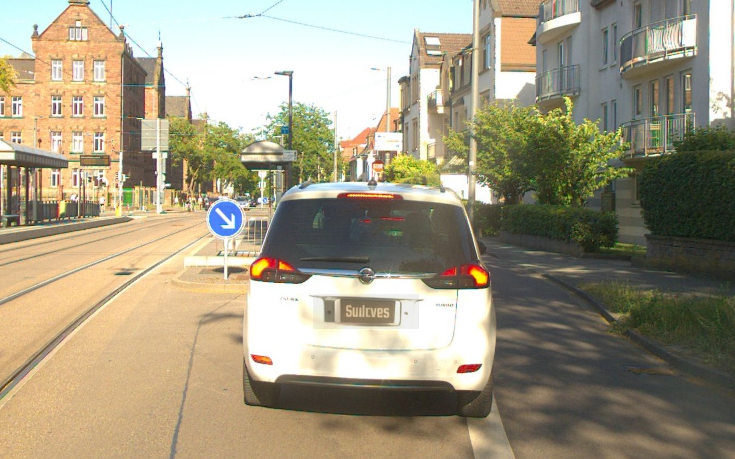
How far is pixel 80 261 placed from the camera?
20.6 meters

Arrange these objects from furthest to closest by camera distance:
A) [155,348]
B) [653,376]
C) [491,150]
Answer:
[491,150]
[155,348]
[653,376]

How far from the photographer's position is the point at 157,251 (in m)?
24.7

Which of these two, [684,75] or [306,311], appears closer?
[306,311]

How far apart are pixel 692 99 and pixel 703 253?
10.2 m

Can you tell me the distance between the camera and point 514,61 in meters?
50.0

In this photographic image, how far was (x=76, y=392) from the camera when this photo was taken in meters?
6.88

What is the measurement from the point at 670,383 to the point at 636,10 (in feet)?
81.6

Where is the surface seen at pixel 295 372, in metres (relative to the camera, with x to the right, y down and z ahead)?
(-0.47, 0.90, 5.83)

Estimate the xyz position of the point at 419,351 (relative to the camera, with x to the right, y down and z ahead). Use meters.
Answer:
(0.34, 0.76, 5.83)

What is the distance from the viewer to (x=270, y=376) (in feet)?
19.3

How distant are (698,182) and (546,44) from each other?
2396 cm

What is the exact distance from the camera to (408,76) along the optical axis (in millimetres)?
74814

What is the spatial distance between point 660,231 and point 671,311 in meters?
9.17

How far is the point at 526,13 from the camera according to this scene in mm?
50014

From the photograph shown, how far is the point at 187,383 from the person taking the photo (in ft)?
23.7

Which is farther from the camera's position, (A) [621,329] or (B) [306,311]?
(A) [621,329]

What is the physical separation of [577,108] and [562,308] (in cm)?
2388

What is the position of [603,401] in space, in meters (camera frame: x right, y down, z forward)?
(1.87, 1.31, 7.19)

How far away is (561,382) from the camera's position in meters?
7.84

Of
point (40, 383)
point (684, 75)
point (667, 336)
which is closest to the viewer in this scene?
point (40, 383)

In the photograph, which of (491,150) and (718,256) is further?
(491,150)

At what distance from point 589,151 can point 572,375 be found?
21.1 meters
